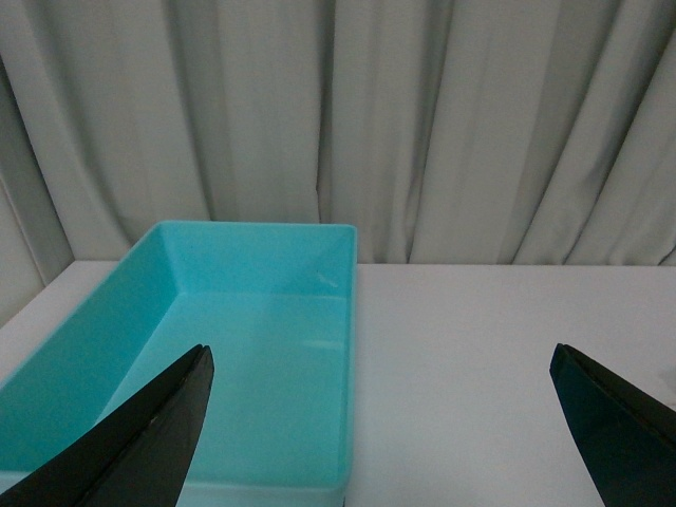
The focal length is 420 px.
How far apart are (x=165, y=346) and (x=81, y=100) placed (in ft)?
0.916

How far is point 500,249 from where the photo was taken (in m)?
0.547

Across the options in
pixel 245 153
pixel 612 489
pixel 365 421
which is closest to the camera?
pixel 612 489

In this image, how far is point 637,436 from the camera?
0.075m

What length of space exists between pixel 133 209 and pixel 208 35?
0.745 feet

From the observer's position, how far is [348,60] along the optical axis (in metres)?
0.407

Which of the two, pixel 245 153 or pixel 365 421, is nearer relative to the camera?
pixel 365 421

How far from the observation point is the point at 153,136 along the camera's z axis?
456 mm

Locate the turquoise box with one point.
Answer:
[351,318]

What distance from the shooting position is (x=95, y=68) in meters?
0.425

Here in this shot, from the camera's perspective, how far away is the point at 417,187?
1.648 ft

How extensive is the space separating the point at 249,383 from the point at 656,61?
0.523m

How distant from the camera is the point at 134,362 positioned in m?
0.431

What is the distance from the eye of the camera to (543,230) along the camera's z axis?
53.5 cm

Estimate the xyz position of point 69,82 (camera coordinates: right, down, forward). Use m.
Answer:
(-0.283, -0.186, 0.440)

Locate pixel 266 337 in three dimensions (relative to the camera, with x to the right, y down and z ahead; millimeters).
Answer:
(-79, 87, 472)

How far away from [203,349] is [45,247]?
564mm

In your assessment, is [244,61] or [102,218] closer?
[244,61]
